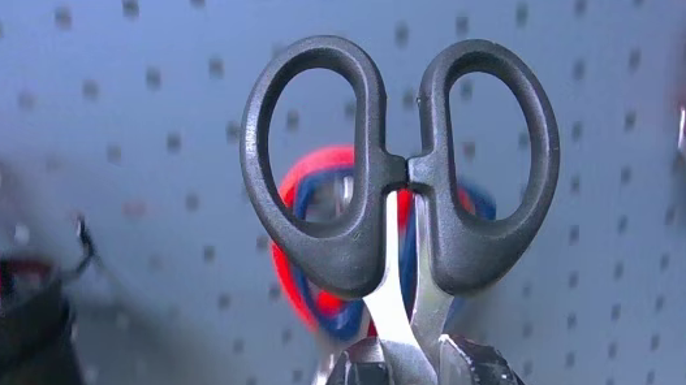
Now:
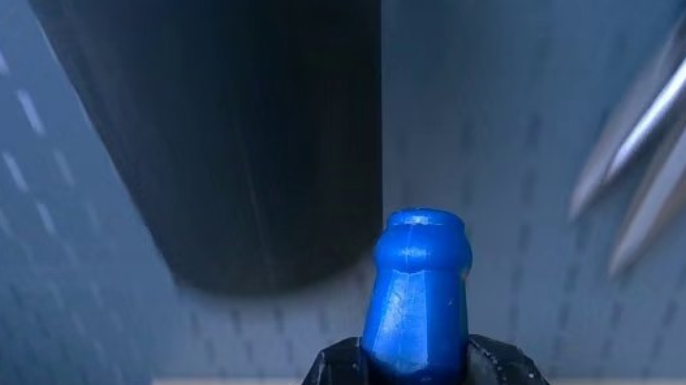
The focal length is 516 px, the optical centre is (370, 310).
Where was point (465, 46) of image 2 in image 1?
[205, 376]
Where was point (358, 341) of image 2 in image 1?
on the gripper
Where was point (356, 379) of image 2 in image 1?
on the gripper
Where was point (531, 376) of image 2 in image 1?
on the gripper
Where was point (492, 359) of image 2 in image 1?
on the gripper
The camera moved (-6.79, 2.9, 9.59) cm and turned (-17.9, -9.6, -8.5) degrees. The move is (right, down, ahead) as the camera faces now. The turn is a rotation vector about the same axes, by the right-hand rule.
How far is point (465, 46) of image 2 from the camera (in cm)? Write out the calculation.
In image 1: (205, 376)
Lens distortion: small
Without the rotation = (205, 376) rotated by (17.9, 9.6, 8.5) degrees = (299, 196)
Shift in x = 299 - 465 = -166 px
Pixels from centre = 299 - 370 = -71 px
Depth = (focal length * move right - pixels from centre * move ahead) / shift = (516 * (-6.79) - (-71) * 9.59) / (-166) = (-3503.64 - (-680.89)) / (-166) = -2822.75 / (-166) = 17.0 cm
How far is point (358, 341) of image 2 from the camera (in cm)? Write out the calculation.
In image 1: it moves with the camera, so can't triangulate
Depth by eye: about 10.3 cm
